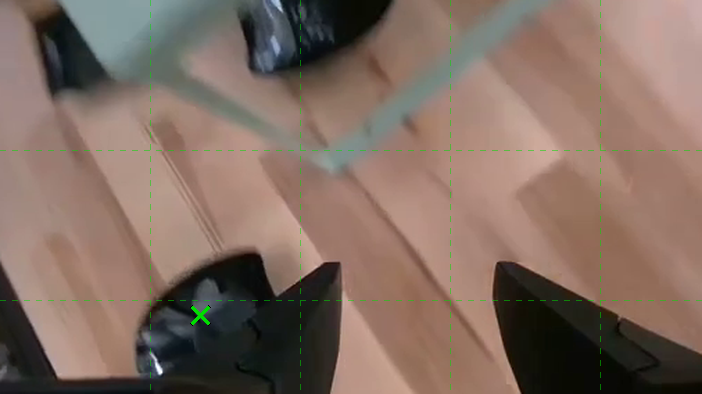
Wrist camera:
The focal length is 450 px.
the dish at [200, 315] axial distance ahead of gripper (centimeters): 10.0
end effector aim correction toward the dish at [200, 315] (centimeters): left by 10.4, down by 8.1
